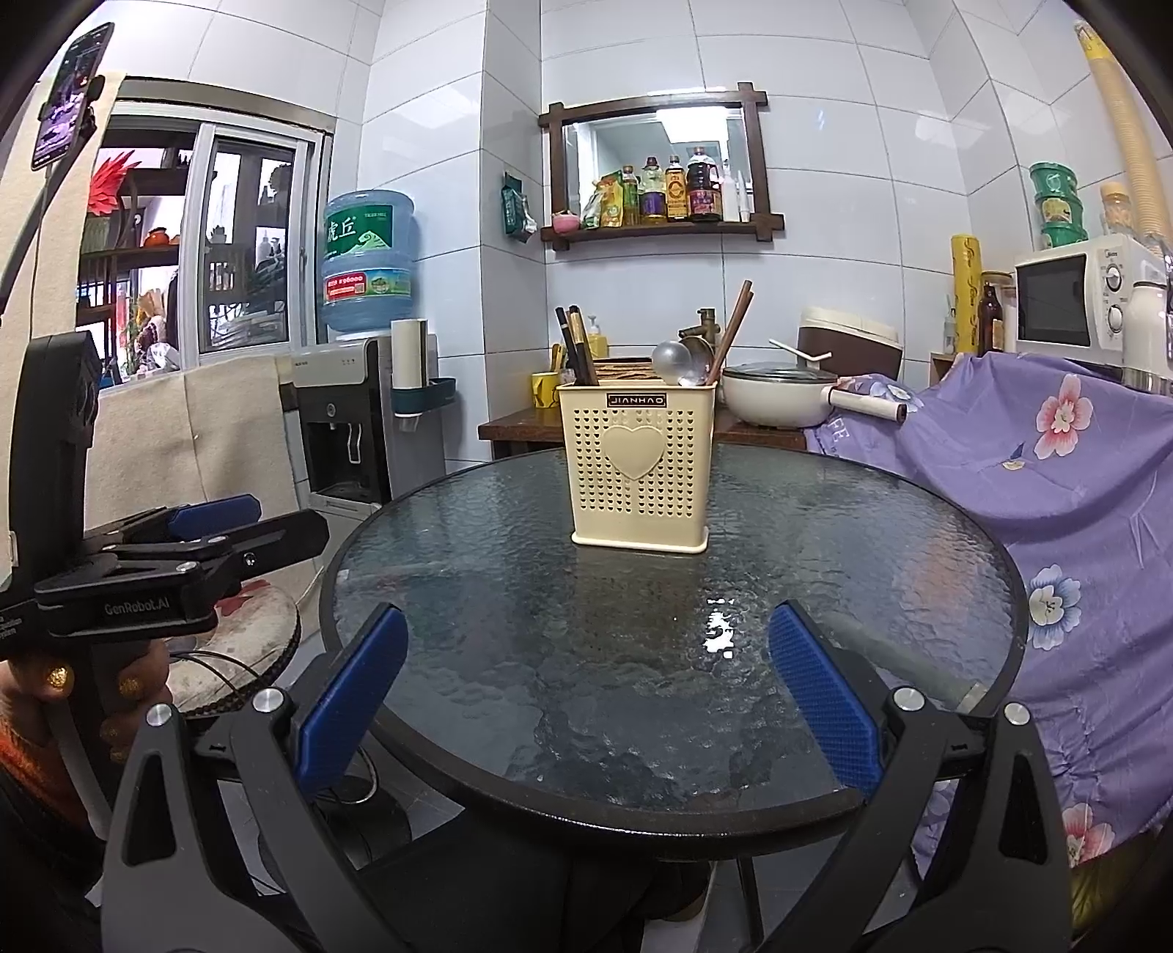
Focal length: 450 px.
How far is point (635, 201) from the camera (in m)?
1.217
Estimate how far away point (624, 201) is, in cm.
121.8
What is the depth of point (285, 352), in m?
1.071
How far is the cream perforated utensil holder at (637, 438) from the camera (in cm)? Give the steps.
True span ≈ 13.3 cm
Edges: (567, 461), (709, 468)
Span in the image = √((709 - 567)² + (468 - 461)²) = 142 px
Depth = focal length × true span / span in the image = 450 × 13.3 / 142 = 42.1 cm
